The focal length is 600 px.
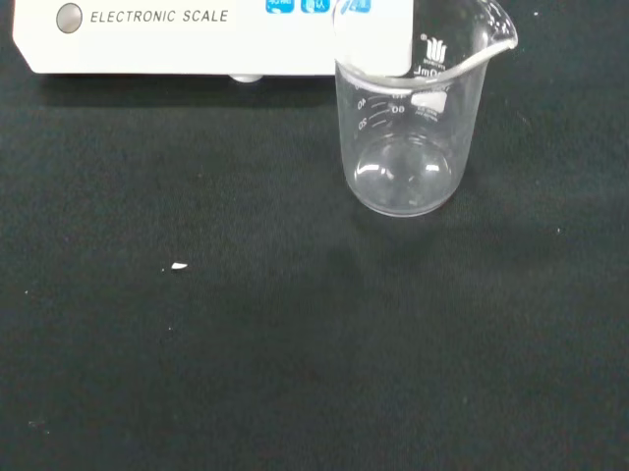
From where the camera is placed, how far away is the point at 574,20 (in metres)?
0.294

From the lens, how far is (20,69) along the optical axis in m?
0.305

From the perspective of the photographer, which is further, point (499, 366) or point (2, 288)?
point (2, 288)

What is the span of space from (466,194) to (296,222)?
0.071m

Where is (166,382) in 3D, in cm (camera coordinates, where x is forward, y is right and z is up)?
(21.5, -5.4, -5.2)

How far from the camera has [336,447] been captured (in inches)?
7.82

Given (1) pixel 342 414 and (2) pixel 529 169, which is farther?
(2) pixel 529 169

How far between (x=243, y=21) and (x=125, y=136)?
75 millimetres

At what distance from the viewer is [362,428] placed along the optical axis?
0.201 m

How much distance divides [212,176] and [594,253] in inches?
6.17

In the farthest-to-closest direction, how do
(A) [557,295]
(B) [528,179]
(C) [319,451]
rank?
(B) [528,179], (A) [557,295], (C) [319,451]

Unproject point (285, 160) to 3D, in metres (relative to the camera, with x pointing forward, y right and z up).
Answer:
(0.263, -0.014, 0.033)

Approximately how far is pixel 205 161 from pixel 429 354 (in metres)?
0.128

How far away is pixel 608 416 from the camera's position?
0.197 m

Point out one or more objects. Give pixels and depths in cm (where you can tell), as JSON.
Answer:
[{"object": "white electronic scale", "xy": [196, 34], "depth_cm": 27.4}, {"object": "small clear glass beaker", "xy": [411, 118]}]

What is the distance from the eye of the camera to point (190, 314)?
228mm

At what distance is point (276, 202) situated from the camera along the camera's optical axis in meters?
0.251

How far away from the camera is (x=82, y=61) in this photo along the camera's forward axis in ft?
0.940
